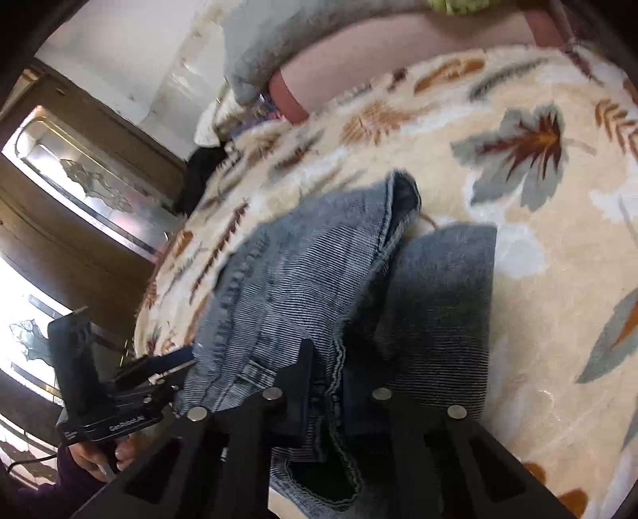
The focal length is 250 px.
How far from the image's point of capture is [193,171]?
76.1 cm

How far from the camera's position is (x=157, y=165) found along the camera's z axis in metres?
1.03

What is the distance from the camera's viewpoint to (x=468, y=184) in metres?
0.16

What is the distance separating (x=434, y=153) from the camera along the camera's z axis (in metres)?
0.20

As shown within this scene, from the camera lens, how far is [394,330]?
110 mm

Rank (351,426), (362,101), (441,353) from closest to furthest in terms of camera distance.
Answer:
(351,426)
(441,353)
(362,101)

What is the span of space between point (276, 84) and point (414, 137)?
53.1cm

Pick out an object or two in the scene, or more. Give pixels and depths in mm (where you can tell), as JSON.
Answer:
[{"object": "pants", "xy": [302, 272], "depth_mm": 135}, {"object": "glass-panelled door", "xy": [80, 179]}]

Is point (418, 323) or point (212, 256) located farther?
point (212, 256)

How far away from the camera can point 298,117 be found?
569 millimetres

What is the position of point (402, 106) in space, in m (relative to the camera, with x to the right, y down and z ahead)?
(0.117, -0.258, 0.279)

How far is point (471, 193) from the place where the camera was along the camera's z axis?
0.16 m

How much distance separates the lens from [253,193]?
17.57 inches

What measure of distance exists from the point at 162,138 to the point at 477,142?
60.24 inches

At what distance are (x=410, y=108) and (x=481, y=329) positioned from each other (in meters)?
0.32

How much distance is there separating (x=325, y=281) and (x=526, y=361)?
0.12 meters

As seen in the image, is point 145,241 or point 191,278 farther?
point 145,241

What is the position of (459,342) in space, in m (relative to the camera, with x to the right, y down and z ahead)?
(0.063, 0.028, 0.098)
